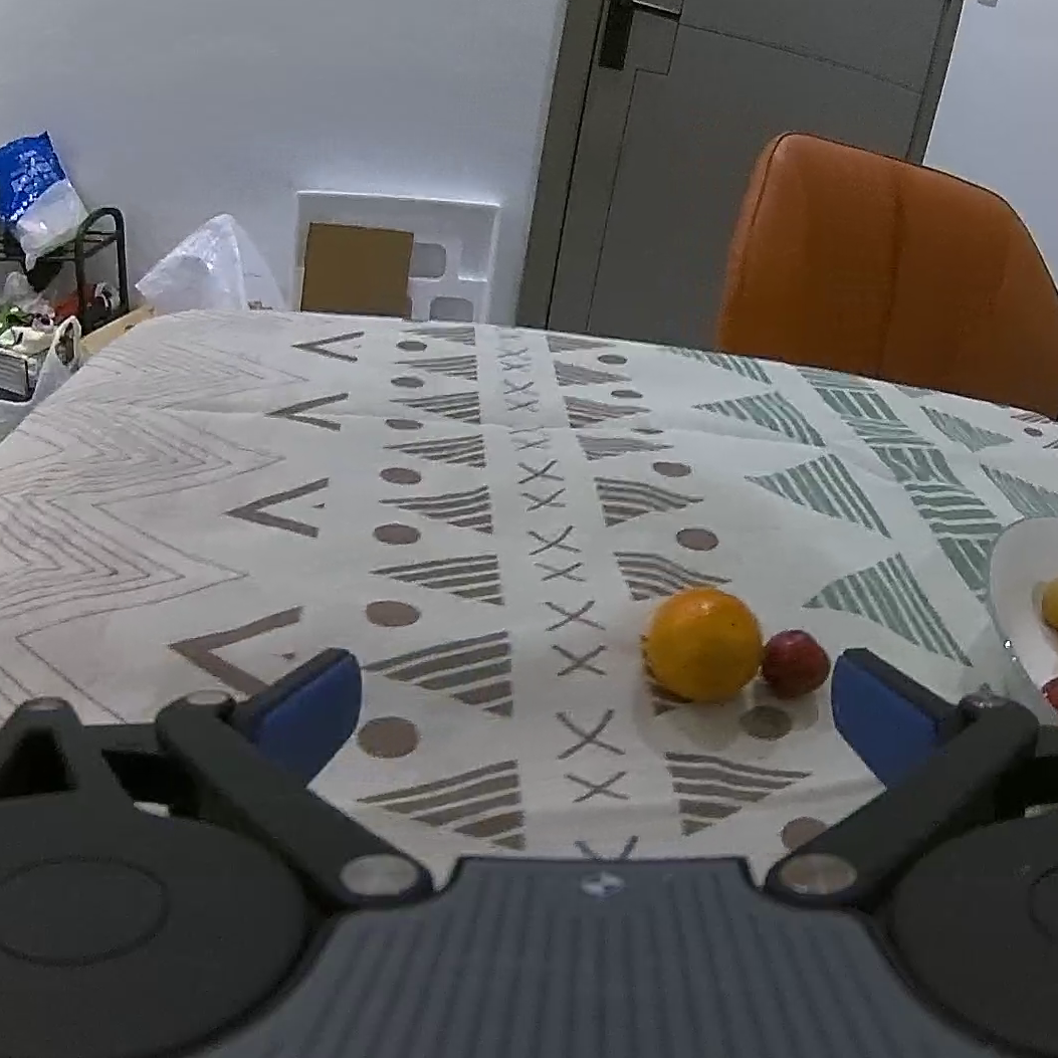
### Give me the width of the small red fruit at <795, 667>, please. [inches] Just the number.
0.9

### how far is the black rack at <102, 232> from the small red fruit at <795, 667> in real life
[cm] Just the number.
185.4

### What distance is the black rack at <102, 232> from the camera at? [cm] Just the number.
143.7

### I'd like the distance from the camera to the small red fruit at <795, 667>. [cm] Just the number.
25.1

